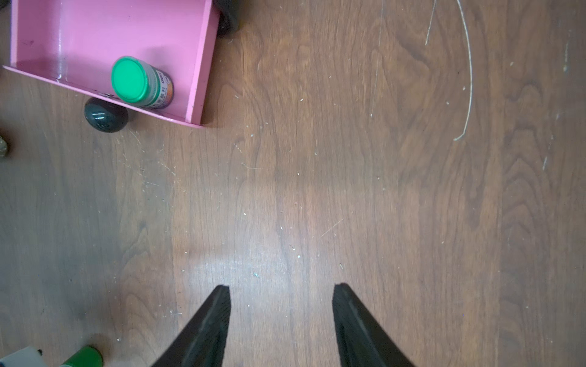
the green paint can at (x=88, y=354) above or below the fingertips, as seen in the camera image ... below
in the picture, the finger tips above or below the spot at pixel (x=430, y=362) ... above
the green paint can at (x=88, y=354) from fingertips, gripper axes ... left: 8.4 inches, down: 6.6 inches and forward: 2.2 inches
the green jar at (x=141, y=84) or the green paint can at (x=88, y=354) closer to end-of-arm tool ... the green jar
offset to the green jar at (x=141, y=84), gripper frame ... left: 4.5 inches, up: 3.1 inches and forward: 4.5 inches
